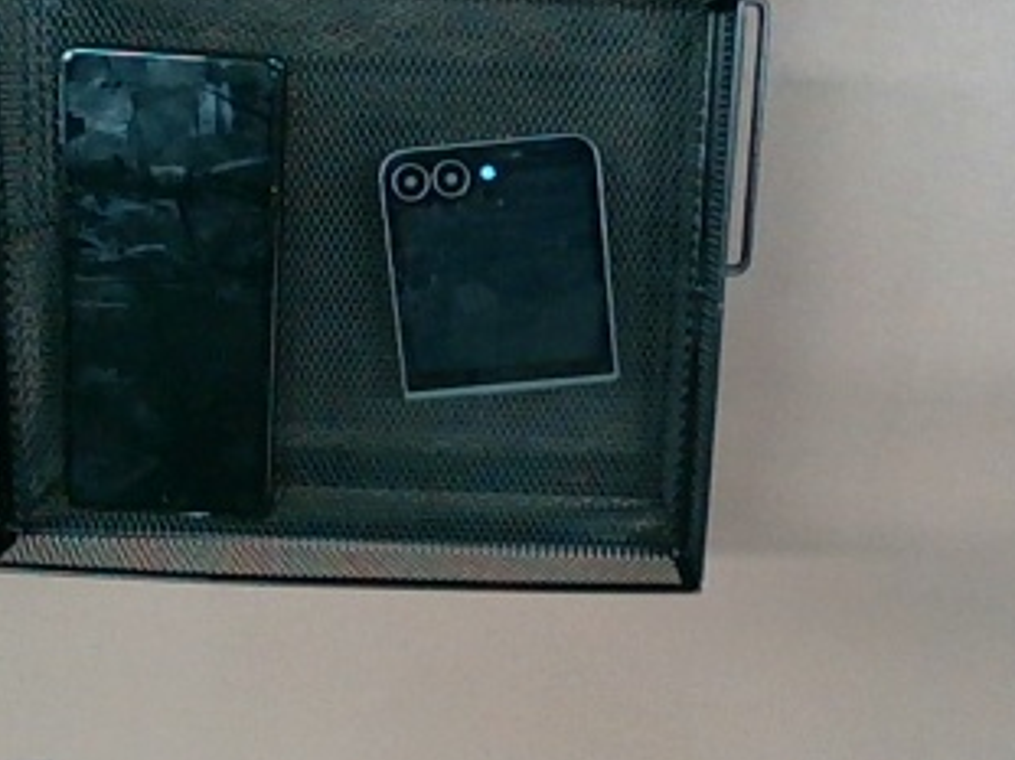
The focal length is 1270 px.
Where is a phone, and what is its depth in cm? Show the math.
Location: (171, 132)
Edge pixels: (160, 511), (175, 54)
Apparent size = √((175 - 160)² + (511 - 54)²) = 457 px
Real size ≈ 15.5 cm
Depth = focal length × real size / apparent size = 1270 × 15.5 / 457 = 43.1 cm
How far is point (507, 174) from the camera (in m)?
0.41
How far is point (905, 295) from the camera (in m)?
0.56
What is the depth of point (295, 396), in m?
0.46
